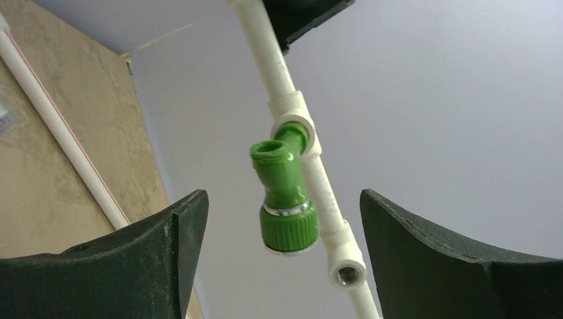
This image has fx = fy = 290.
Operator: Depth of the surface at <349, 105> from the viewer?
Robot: approx. 26.8in
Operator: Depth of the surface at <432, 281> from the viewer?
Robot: approx. 3.0in
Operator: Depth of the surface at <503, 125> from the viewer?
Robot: approx. 24.2in
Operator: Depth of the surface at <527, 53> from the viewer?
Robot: approx. 24.2in
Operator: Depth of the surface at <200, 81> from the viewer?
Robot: approx. 29.8in
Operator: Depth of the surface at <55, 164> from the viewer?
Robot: approx. 17.5in
